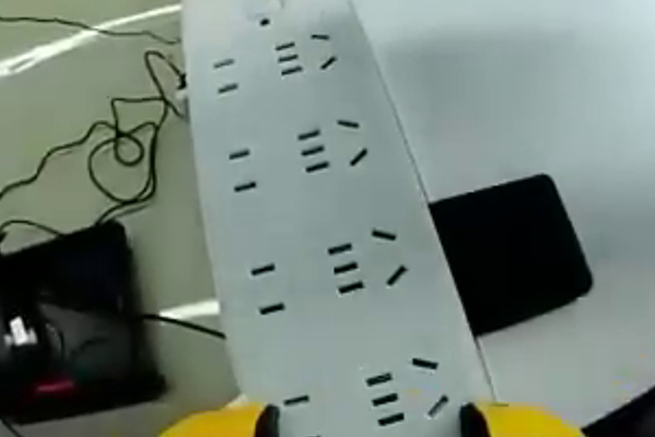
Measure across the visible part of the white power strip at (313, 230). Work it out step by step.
Real size: about 7.2 cm
Edges: (213, 265), (422, 194)
Apparent size = sqrt((422 - 213)^2 + (265 - 194)^2) = 221 px
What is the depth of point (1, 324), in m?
0.71
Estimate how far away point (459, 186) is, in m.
0.17
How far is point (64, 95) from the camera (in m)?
1.03
